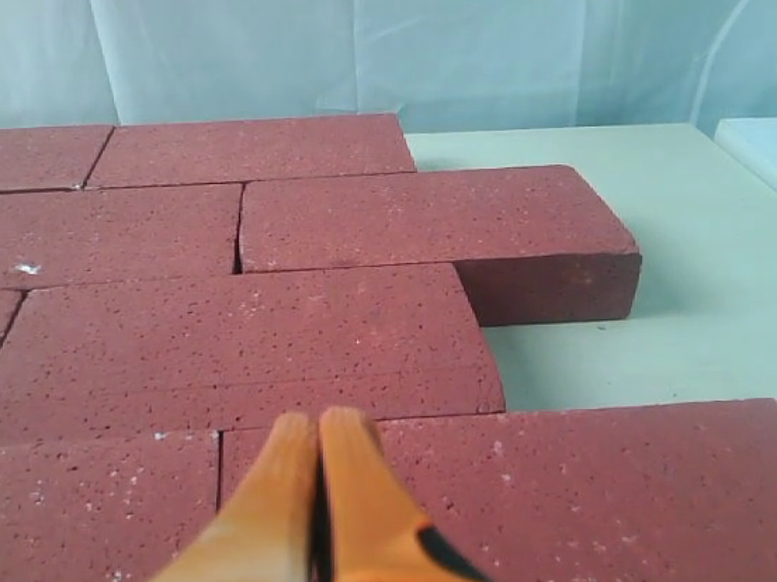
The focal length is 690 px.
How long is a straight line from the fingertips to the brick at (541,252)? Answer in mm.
around 309 mm
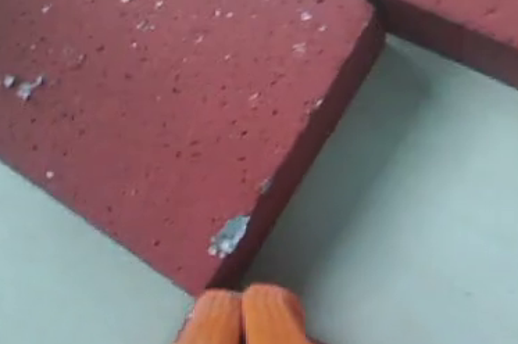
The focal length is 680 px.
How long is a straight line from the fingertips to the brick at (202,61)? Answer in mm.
around 137 mm
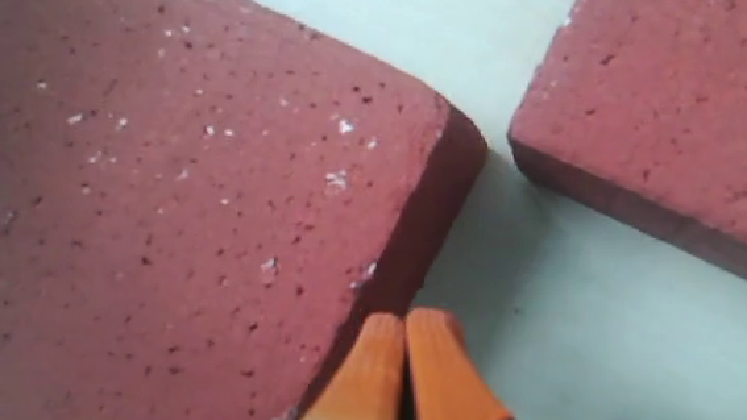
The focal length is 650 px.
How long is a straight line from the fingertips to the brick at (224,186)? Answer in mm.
around 55 mm
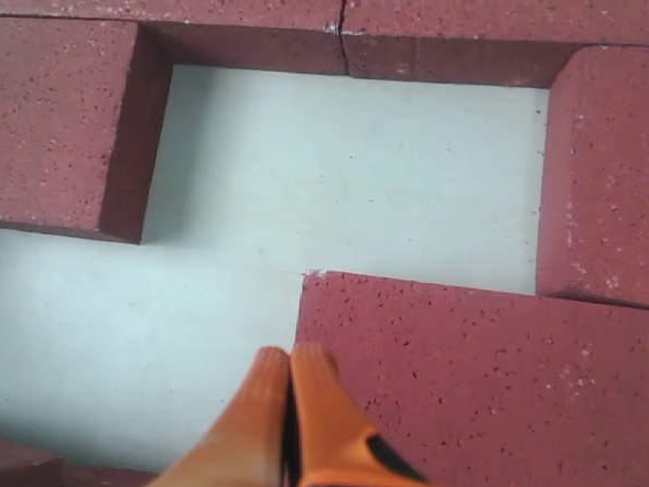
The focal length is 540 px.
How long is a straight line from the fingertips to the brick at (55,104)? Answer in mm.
around 251 mm
